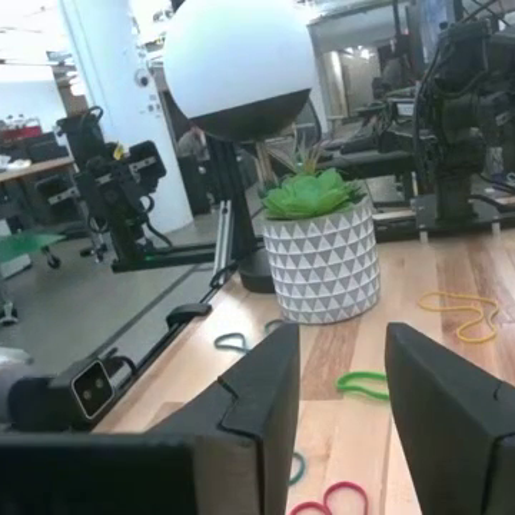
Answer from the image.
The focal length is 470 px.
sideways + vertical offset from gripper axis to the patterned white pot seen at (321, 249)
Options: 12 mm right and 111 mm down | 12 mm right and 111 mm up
12 mm right and 111 mm down
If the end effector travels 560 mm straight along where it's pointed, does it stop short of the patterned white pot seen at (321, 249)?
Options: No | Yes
No
